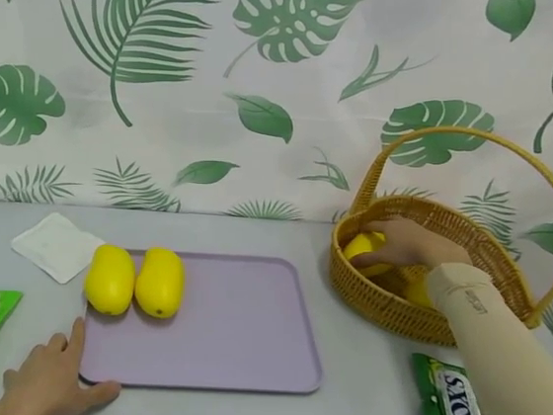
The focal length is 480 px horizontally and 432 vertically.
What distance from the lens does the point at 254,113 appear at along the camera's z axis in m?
0.64

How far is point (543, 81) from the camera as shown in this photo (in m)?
0.66

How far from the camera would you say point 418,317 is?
68.5 centimetres

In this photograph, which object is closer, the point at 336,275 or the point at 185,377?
the point at 185,377

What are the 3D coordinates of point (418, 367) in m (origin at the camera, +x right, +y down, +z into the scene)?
(0.170, 0.218, 0.681)

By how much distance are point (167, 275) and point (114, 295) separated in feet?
0.26

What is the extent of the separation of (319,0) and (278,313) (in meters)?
0.44

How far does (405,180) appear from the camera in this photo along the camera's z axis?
81.0cm

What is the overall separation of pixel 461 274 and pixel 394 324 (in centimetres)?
16.4

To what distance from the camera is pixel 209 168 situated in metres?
0.73

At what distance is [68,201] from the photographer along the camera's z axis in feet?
2.48

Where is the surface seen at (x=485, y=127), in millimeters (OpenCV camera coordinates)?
(269, -121, 698)

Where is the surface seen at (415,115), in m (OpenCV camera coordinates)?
(0.180, -0.138, 0.680)

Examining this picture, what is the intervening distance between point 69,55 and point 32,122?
5.64 inches

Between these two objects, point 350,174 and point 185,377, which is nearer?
point 185,377

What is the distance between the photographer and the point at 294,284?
733mm

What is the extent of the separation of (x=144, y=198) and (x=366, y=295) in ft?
1.22

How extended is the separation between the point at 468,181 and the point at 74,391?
65.2cm

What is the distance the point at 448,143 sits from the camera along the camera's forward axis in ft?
2.38

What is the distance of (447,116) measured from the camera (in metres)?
0.68
